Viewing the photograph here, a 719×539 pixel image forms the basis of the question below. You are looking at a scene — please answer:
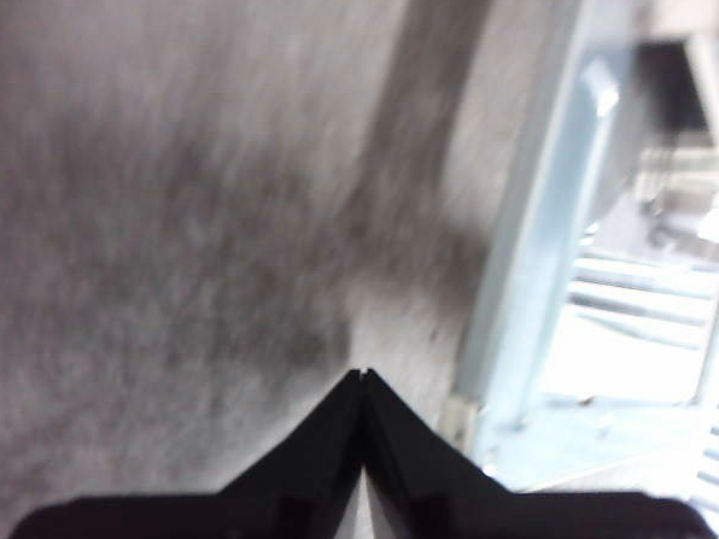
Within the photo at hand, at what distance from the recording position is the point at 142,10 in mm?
86

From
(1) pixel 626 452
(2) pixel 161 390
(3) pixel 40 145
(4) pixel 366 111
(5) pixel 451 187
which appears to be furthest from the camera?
(1) pixel 626 452

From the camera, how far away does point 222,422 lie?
0.378 ft

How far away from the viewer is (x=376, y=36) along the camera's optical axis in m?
0.12

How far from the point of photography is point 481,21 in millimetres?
154

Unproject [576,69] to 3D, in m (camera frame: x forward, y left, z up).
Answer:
(0.193, -0.076, 0.070)

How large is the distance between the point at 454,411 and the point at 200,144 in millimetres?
107

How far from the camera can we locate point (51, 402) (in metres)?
0.09

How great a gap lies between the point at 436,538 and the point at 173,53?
8.2cm

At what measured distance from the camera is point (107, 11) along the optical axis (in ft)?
0.27

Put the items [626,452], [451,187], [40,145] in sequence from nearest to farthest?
[40,145], [451,187], [626,452]

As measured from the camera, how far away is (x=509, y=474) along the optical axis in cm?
17.6

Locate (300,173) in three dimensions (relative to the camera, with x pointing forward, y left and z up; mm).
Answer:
(117, 12, 21)

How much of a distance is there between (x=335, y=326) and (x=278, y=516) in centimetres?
8.1

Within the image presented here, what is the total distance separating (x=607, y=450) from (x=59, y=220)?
0.770 ft

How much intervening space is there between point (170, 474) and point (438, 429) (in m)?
0.09

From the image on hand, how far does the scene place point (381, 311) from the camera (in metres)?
0.15

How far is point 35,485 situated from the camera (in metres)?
0.09

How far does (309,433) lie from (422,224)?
7.5 centimetres

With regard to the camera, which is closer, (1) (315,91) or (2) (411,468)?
(2) (411,468)

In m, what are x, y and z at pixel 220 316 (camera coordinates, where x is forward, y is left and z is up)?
(0.109, 0.028, -0.009)

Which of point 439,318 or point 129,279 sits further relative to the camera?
point 439,318

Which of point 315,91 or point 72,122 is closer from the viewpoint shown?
point 72,122
